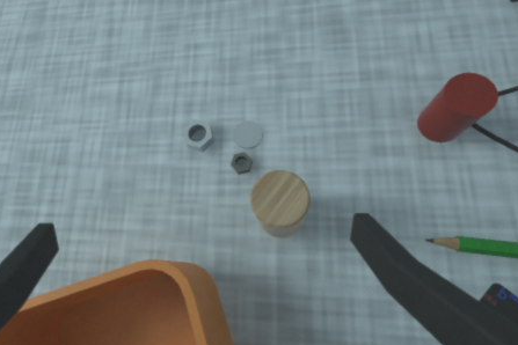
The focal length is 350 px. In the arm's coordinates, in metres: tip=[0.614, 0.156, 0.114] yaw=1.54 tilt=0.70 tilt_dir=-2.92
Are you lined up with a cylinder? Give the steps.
Cylinder: at (281, 203)
Going straight down, the gripper lands at: (240, 249)
Gap right in the image ≈ 0.027 m
Gap up in the image ≈ 0.017 m
Image right, in the arm's axes = (cos(yaw), sin(yaw)) = (cos(1.54), sin(1.54)) = (0.031, 1.000)
Image up, in the arm's axes = (-sin(yaw), cos(yaw)) = (-1.000, 0.031)
Move = gap right × image right + gap up × image up = 0.027 × (0.031, 1.000) + 0.017 × (-1.000, 0.031) = (-0.016, 0.028) m
Target = tip + move = (0.614, 0.156) + (-0.016, 0.028) = (0.598, 0.184) m
Length of the move = √((-0.016)² + 0.028²) = 0.032 m
Lined up (within 0.02 m)? 0.032 ≥ 0.02, so no
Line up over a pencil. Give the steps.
Pencil: at (513, 250)
Going straight down, the gripper lands at: (240, 249)
Gap right in the image ≈ 0.149 m
Gap up in the image ≈ -0.008 m
Image right, in the arm's axes = (cos(yaw), sin(yaw)) = (cos(1.54), sin(1.54)) = (0.031, 1.000)
Image up, in the arm's axes = (-sin(yaw), cos(yaw)) = (-1.000, 0.031)
Move = gap right × image right + gap up × image up = 0.149 × (0.031, 1.000) + (-0.008) × (-1.000, 0.031) = (0.013, 0.149) m
Target = tip + move = (0.614, 0.156) + (0.013, 0.149) = (0.627, 0.305) m
Length of the move = √(0.013² + 0.149²) = 0.150 m
Lined up before moving (within 0.02 m)? 0.150 ≥ 0.02, so no
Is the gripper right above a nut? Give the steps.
Nut: at (240, 158)
Going straight down, the gripper lands at: (240, 249)
Gap right in the image ≈ 0.003 m
Gap up in the image ≈ 0.060 m
Image right, in the arm's axes = (cos(yaw), sin(yaw)) = (cos(1.54), sin(1.54)) = (0.031, 1.000)
Image up, in the arm's axes = (-sin(yaw), cos(yaw)) = (-1.000, 0.031)
Move = gap right × image right + gap up × image up = 0.003 × (0.031, 1.000) + 0.060 × (-1.000, 0.031) = (-0.060, 0.005) m
Target = tip + move = (0.614, 0.156) + (-0.060, 0.005) = (0.554, 0.161) m
Length of the move = √((-0.060)² + 0.005²) = 0.060 m
Lined up (within 0.02 m)? 0.060 ≥ 0.02, so no
